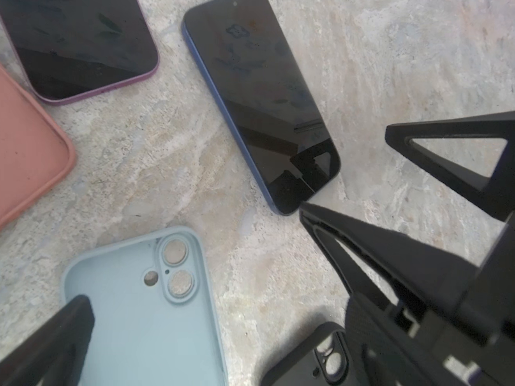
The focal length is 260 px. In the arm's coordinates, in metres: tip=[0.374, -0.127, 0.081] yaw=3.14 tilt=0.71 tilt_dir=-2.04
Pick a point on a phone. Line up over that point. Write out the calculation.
Phone: pixel (234, 36)
Spot straight below the gripper: (174, 267)
Gap right in the picture ≈ 0.035 m
Gap up in the picture ≈ 0.141 m
Picture right, in the arm's axes = (cos(yaw), sin(yaw)) = (cos(3.14), sin(3.14)) = (-1.000, 0.002)
Picture up, in the arm's axes = (-sin(yaw), cos(yaw)) = (-0.002, -1.000)
Move = gap right × picture right + gap up × picture up = 0.035 × (-1.000, 0.002) + 0.141 × (-0.002, -1.000) = (-0.035, -0.141) m
Target = tip + move = (0.374, -0.127) + (-0.035, -0.141) = (0.339, -0.268) m
Distance to move = √((-0.035)² + (-0.141)²) = 0.145 m
Already lined up (within 0.02 m)? 0.145 ≥ 0.02, so no
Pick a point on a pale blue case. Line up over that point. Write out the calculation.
Pale blue case: pixel (156, 343)
Spot straight below the gripper: (174, 267)
Gap right in the picture ≈ -0.009 m
Gap up in the picture ≈ -0.038 m
Picture right, in the arm's axes = (cos(yaw), sin(yaw)) = (cos(3.14), sin(3.14)) = (-1.000, 0.002)
Picture up, in the arm's axes = (-sin(yaw), cos(yaw)) = (-0.002, -1.000)
Move = gap right × picture right + gap up × picture up = -0.009 × (-1.000, 0.002) + (-0.038) × (-0.002, -1.000) = (0.009, 0.038) m
Target = tip + move = (0.374, -0.127) + (0.009, 0.038) = (0.383, -0.089) m
Distance to move = √(0.009² + 0.038²) = 0.039 m
Already lined up (within 0.02 m)? 0.039 ≥ 0.02, so no
